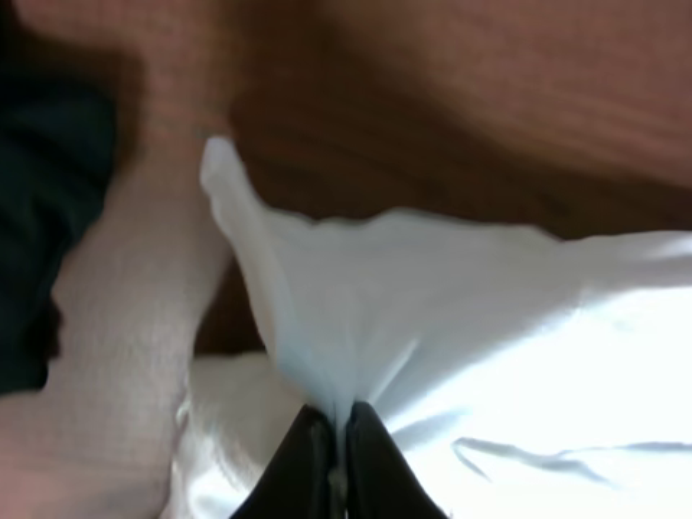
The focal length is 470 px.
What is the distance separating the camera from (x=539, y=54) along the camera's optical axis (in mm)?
277

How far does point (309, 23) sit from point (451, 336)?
0.615 ft

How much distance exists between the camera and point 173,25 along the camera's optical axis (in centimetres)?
23.5

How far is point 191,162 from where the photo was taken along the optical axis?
0.812 ft

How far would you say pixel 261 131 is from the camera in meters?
0.252

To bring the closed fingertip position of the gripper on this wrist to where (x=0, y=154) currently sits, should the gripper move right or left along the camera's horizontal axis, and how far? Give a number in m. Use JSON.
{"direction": "left", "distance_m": 0.116}

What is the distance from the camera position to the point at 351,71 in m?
0.257

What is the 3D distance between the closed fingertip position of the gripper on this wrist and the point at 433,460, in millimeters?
233

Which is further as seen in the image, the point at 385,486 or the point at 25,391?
the point at 25,391

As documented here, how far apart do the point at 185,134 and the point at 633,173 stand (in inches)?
10.94

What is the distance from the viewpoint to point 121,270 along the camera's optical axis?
249 millimetres

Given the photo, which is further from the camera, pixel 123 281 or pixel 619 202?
pixel 619 202

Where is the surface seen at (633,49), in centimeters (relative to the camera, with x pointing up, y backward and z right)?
(13.0, -29.0, 17.7)

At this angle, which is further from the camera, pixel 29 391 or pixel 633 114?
pixel 633 114

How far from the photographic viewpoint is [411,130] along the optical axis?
0.883 feet

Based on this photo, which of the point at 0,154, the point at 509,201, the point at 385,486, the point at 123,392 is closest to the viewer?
the point at 385,486

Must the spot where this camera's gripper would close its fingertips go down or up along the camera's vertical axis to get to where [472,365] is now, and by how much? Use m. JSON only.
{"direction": "down", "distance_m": 0.027}

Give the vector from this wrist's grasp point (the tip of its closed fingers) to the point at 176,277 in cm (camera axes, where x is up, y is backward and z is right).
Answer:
(2.4, -16.1, -9.1)

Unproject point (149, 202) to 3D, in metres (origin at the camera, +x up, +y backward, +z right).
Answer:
(0.030, -0.247, -0.105)

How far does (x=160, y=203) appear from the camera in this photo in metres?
0.248

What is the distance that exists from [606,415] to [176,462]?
27.8 cm

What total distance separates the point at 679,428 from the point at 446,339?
0.689ft

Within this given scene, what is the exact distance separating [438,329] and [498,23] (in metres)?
0.178

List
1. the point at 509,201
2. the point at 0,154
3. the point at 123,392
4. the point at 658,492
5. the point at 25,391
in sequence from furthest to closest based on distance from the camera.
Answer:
the point at 658,492 → the point at 509,201 → the point at 123,392 → the point at 25,391 → the point at 0,154

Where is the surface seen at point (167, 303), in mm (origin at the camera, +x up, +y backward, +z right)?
(-24, -257, -99)

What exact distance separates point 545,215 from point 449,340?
0.105 m

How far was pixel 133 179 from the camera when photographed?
24.3cm
